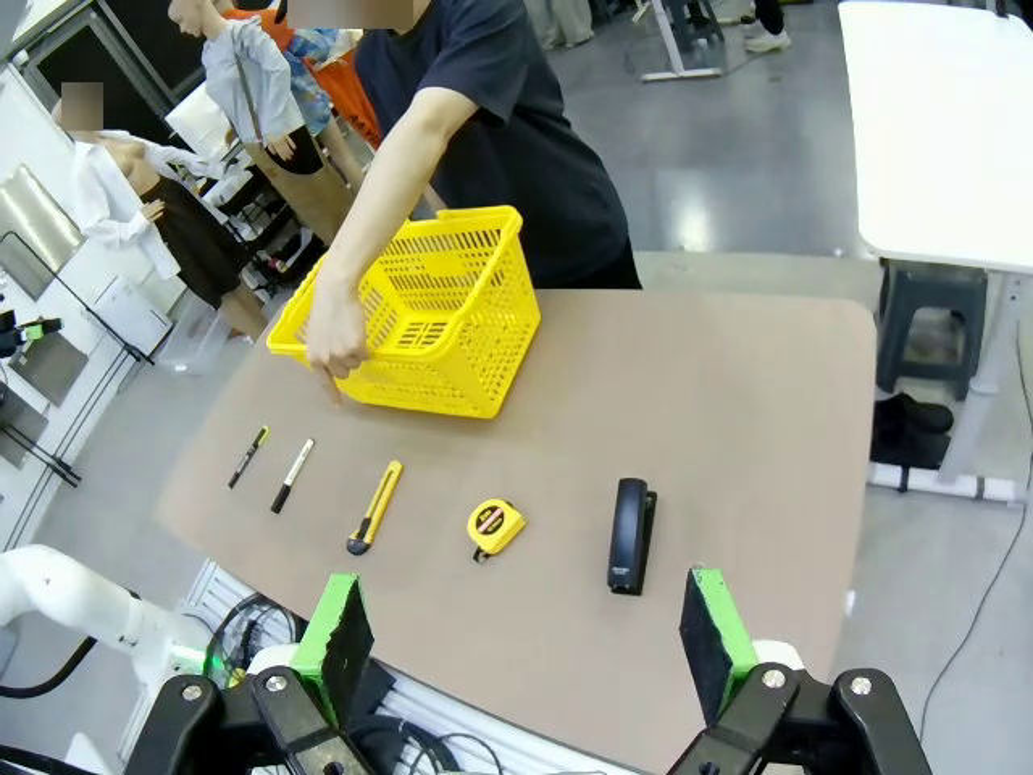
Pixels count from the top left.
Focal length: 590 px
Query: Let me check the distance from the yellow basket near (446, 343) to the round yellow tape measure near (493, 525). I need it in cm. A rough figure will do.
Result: 22
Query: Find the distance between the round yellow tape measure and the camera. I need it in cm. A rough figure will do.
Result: 68
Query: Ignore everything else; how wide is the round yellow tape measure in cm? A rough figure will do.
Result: 6
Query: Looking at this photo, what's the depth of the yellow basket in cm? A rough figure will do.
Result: 64
